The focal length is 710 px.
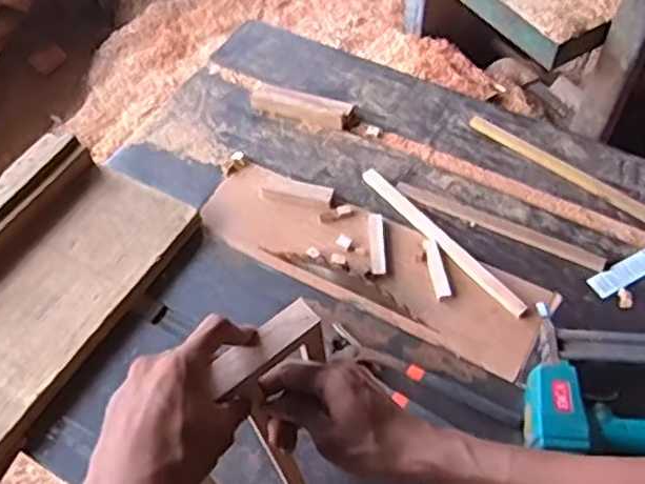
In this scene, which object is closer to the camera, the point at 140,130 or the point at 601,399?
the point at 601,399

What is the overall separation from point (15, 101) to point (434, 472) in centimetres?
216.4

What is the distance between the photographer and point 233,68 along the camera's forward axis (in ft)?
3.644

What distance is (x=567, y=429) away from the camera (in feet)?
2.252

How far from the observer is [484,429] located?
0.743m

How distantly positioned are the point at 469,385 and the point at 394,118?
1.401 ft

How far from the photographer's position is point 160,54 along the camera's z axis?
2.187m

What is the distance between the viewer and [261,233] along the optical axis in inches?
36.02

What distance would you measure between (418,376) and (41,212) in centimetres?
51.8

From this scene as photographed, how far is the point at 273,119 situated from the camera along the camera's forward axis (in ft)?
3.386

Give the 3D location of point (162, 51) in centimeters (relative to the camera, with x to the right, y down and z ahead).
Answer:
(-49.1, -58.7, 219.1)

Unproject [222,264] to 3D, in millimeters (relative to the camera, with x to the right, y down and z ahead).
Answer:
(-126, 29, 898)

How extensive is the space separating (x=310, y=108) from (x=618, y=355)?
21.07 inches

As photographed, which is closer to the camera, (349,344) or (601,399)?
(601,399)

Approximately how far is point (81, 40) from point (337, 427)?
2.252 metres

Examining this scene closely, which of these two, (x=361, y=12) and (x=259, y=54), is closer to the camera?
(x=259, y=54)

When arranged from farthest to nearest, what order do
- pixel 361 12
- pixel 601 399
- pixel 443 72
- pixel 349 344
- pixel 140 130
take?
pixel 361 12 → pixel 443 72 → pixel 140 130 → pixel 349 344 → pixel 601 399

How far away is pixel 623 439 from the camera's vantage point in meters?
0.702

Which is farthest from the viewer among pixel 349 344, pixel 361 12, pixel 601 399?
pixel 361 12

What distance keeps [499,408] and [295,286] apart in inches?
11.16

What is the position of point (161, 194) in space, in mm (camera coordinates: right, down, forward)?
(-209, -62, 927)

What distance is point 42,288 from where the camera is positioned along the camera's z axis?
2.810ft

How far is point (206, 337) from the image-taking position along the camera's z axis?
0.450 meters
